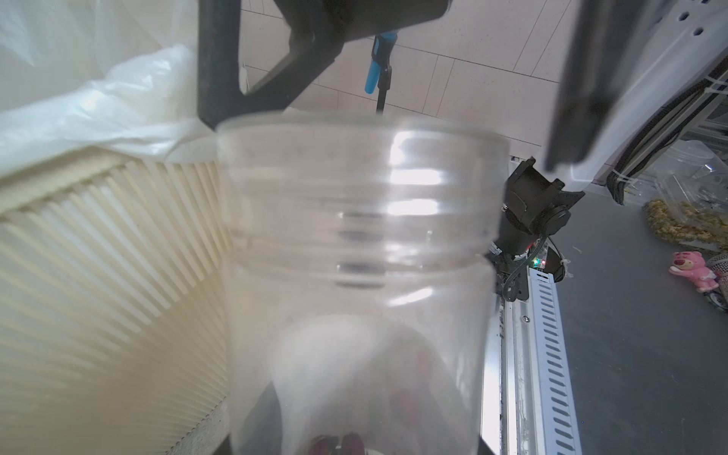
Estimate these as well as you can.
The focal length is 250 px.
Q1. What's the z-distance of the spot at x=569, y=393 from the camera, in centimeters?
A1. 31.9 cm

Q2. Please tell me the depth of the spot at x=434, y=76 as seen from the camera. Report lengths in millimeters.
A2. 603 mm

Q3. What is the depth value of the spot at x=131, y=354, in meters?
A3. 0.145 m

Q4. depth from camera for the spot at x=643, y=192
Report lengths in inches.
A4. 23.0 in

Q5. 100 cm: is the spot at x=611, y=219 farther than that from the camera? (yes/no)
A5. No

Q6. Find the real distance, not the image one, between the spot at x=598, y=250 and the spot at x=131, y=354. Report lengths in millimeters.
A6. 671 mm

